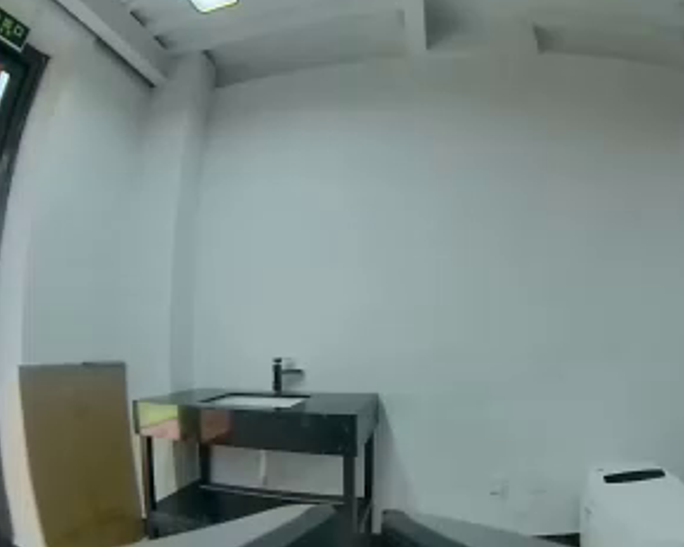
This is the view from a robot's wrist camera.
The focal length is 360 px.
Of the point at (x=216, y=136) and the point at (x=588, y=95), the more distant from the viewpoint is the point at (x=216, y=136).
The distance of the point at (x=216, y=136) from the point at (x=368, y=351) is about 1.65 m.
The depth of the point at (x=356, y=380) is 1.74 m.
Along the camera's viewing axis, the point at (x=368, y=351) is 1.75 m out.
